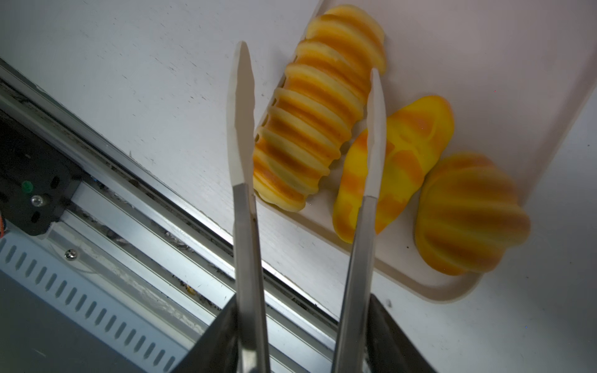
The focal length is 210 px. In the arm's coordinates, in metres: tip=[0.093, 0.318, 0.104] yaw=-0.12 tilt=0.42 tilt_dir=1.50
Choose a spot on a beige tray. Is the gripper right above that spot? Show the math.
Beige tray: pixel (506, 56)
Spot straight below the gripper: (303, 239)
Gap right in the picture ~ 0.170 m
Gap up in the picture ~ 0.150 m
Picture right, in the arm's axes = (cos(yaw), sin(yaw)) = (cos(-0.12), sin(-0.12)) = (0.993, -0.120)
Picture up, in the arm's axes = (-sin(yaw), cos(yaw)) = (0.120, 0.993)
Move = gap right * picture right + gap up * picture up = 0.170 * (0.993, -0.120) + 0.150 * (0.120, 0.993) = (0.187, 0.129) m
New position = tip + move = (0.093, 0.318) + (0.187, 0.129) = (0.280, 0.447) m
Distance to move = sqrt(0.187**2 + 0.129**2) = 0.227 m
Lined up (within 0.02 m)? 0.227 >= 0.02, so no
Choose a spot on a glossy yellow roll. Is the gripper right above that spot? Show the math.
Glossy yellow roll: pixel (313, 114)
Spot straight below the gripper: (303, 239)
Gap right in the picture ~ 0.006 m
Gap up in the picture ~ 0.093 m
Picture right, in the arm's axes = (cos(yaw), sin(yaw)) = (cos(-0.12), sin(-0.12)) = (0.993, -0.120)
Picture up, in the arm's axes = (-sin(yaw), cos(yaw)) = (0.120, 0.993)
Move = gap right * picture right + gap up * picture up = 0.006 * (0.993, -0.120) + 0.093 * (0.120, 0.993) = (0.017, 0.092) m
New position = tip + move = (0.093, 0.318) + (0.017, 0.092) = (0.110, 0.410) m
Distance to move = sqrt(0.017**2 + 0.092**2) = 0.094 m
Lined up (within 0.02 m)? 0.094 >= 0.02, so no
